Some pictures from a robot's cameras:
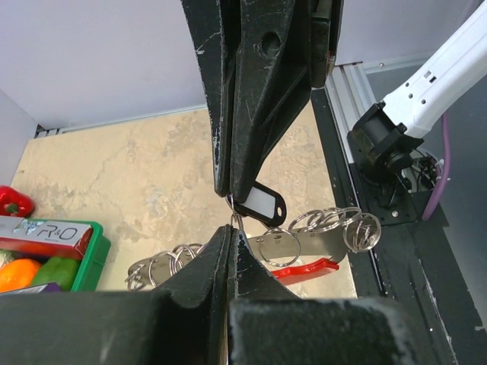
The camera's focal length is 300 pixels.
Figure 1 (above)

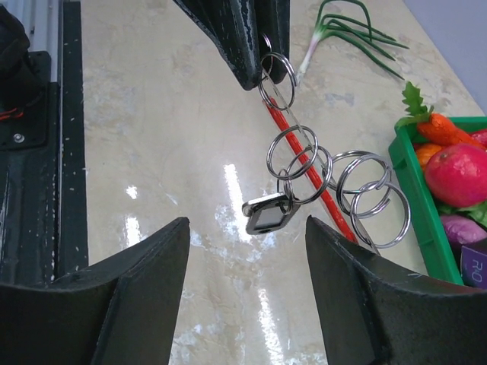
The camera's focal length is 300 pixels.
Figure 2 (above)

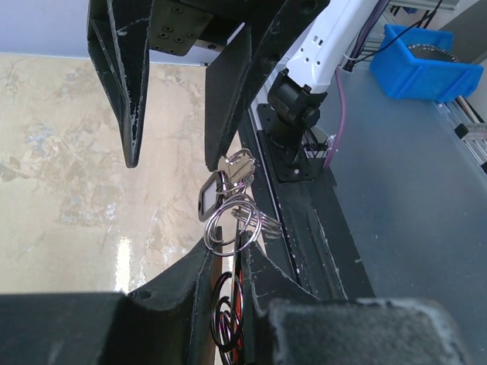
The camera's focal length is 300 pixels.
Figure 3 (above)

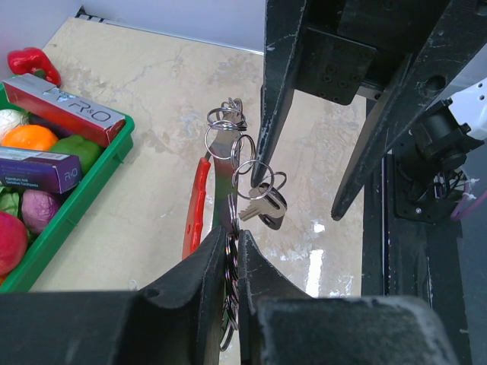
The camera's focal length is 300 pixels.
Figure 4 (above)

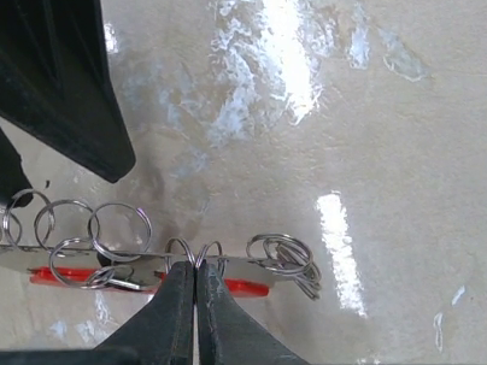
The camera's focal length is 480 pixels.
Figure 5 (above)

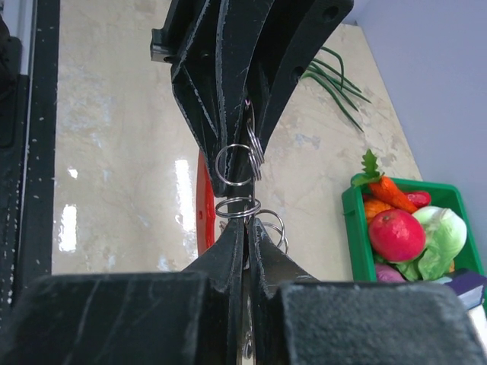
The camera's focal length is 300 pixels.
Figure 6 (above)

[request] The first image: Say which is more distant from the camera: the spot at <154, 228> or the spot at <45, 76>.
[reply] spot at <45, 76>
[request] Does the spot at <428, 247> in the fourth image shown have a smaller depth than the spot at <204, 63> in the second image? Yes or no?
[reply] Yes
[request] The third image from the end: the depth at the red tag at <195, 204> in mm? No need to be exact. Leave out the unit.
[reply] 212
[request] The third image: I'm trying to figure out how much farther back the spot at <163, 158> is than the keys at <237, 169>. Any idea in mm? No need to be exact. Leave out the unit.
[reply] 378
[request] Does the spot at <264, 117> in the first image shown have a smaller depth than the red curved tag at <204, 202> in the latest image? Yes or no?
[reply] Yes
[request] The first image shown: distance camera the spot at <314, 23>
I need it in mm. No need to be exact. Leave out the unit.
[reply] 134
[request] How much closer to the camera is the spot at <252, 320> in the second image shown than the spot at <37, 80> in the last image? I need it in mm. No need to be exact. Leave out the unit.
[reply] 107
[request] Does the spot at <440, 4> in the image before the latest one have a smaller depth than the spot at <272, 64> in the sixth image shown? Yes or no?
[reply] No
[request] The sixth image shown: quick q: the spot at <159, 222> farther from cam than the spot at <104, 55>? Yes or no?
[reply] No
